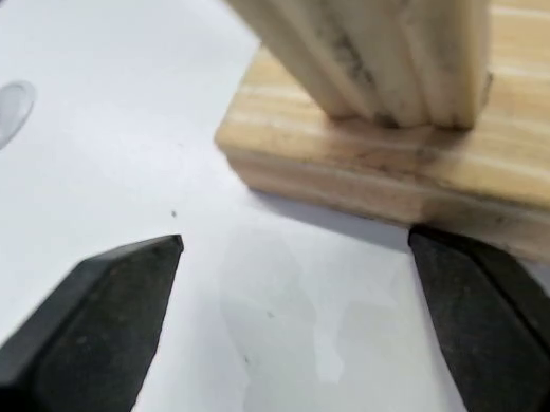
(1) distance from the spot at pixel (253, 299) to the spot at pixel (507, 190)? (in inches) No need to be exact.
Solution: It's about 3 inches.
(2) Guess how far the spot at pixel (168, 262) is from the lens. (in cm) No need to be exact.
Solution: Looks like 9 centimeters.
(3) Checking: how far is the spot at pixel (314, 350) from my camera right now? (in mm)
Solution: The depth is 94 millimeters.
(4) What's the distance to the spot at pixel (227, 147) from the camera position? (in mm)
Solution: Around 106 millimeters.
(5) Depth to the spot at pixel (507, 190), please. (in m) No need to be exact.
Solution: About 0.07 meters.
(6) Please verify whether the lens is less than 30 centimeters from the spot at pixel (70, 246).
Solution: yes
